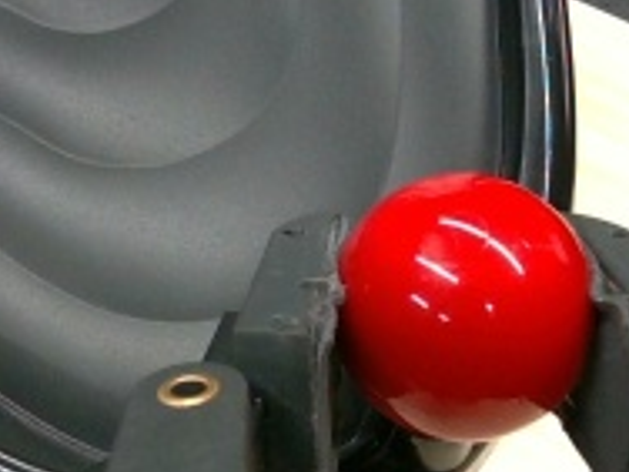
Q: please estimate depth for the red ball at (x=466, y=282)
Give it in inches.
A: 3.2 in or so.
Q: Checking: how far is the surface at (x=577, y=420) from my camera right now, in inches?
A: About 3.5 in from the camera.
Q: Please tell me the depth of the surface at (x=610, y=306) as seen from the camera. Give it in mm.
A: I'd estimate 82 mm.
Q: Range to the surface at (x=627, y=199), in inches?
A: Its depth is about 11.5 in.
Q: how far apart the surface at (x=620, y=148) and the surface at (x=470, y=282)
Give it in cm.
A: 26.3 cm
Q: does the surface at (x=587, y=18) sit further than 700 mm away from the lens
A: no
